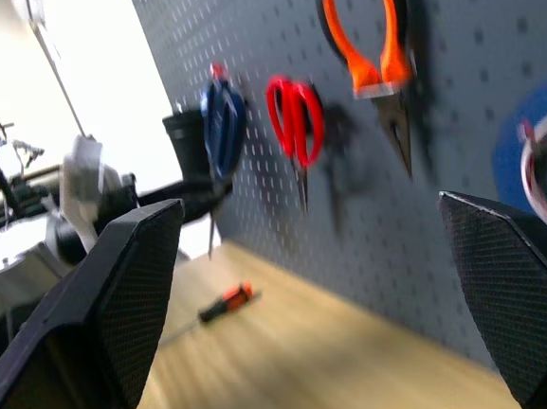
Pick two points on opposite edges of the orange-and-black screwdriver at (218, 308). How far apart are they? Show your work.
Physical span ≈ 8.9 cm
Opposite edges: (200, 320), (251, 288)
Span in pixels = sqrt((251 - 200)^2 + (320 - 288)^2) = 60 px
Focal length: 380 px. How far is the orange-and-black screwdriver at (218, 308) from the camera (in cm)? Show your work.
Depth = focal length * physical span / span in pixels = 380 * 8.9 / 60 = 56.4 cm
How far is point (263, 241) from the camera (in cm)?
64.3
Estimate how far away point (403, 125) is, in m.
0.270
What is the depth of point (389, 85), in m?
0.258
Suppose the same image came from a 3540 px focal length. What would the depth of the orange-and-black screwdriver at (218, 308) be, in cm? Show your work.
Depth = focal length * physical span / span in pixels = 3540 * 8.9 / 60 = 525.1 cm
